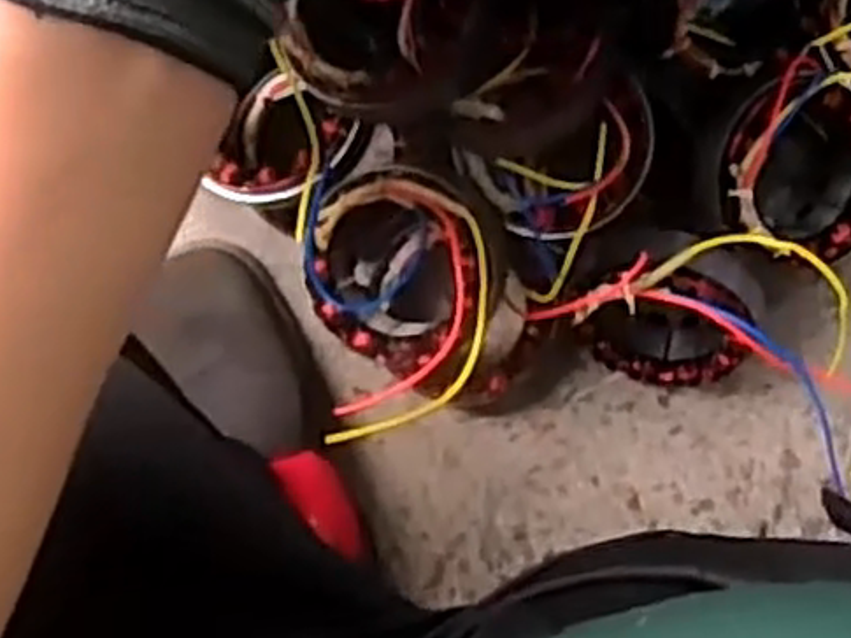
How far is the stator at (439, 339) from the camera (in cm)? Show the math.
Opposite edges: (403, 167), (403, 426)
True span ≈ 15.6 cm
Span in the image = 426 - 167 = 259 px
Focal length ≈ 1220 px
Depth = focal length · true span / span in the image = 1220 · 15.6 / 259 = 73.5 cm
